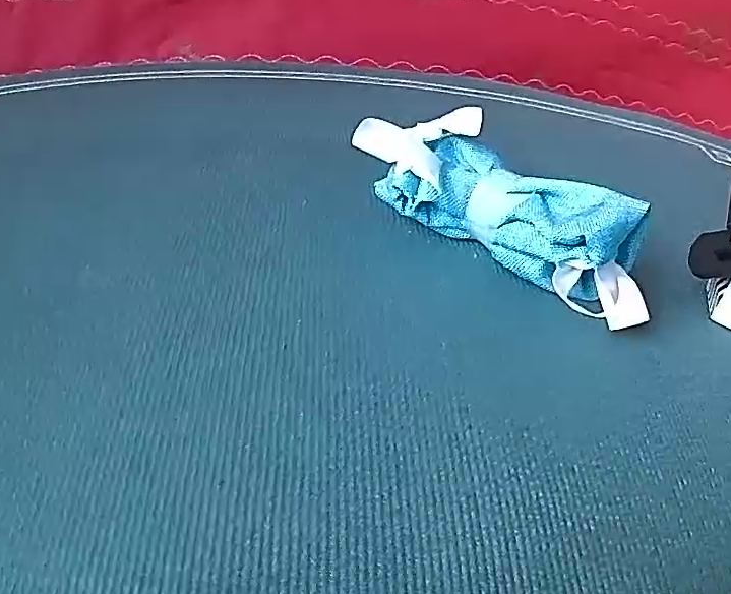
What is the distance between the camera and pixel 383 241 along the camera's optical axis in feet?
0.83

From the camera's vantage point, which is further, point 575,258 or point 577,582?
point 575,258

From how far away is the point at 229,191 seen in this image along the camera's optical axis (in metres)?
0.27

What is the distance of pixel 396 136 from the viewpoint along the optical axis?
0.24 metres

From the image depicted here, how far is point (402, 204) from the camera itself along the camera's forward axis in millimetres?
250

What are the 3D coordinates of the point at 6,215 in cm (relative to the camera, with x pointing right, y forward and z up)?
(-15.7, 24.7, 4.5)

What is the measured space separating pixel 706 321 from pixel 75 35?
519mm

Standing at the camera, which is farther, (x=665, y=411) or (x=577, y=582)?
(x=665, y=411)

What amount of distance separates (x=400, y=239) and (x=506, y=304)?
5.3cm

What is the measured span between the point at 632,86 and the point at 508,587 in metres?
0.59

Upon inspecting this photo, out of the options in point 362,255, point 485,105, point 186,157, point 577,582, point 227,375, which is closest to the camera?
point 577,582

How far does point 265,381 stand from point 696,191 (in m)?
0.33

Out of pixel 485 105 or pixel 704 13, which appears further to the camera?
pixel 704 13

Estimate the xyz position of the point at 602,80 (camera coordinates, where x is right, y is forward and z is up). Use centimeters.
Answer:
(23.2, 57.8, 22.8)

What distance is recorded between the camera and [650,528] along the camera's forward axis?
15.6cm

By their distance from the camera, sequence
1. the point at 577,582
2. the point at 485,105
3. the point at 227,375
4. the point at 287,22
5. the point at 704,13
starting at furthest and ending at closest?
the point at 704,13 > the point at 287,22 > the point at 485,105 > the point at 227,375 > the point at 577,582

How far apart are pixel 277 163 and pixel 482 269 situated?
0.12 metres

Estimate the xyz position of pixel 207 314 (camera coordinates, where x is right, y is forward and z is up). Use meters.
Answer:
(-0.052, 0.205, -0.005)

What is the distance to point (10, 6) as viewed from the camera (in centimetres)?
44.9

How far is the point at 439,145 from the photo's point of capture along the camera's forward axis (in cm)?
24.5

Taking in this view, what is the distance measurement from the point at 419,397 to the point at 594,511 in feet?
0.20

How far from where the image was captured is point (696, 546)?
153mm

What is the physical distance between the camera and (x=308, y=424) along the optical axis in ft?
0.56
